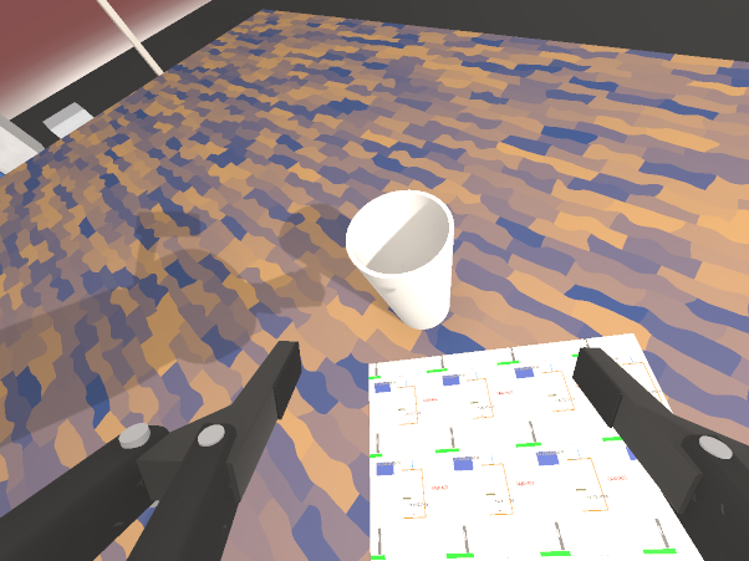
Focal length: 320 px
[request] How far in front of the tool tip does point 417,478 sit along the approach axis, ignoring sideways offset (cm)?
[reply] Around 7.4 centimetres forward.
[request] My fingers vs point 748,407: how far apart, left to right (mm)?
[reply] Maybe 214 millimetres to the right.
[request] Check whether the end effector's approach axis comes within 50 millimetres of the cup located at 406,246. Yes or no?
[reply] yes
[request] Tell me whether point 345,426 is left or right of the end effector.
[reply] That's left.
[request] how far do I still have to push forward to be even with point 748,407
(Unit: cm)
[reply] 8.1 centimetres in the pointing direction.
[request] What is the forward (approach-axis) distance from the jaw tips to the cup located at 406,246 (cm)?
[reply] 16.9 centimetres or so.
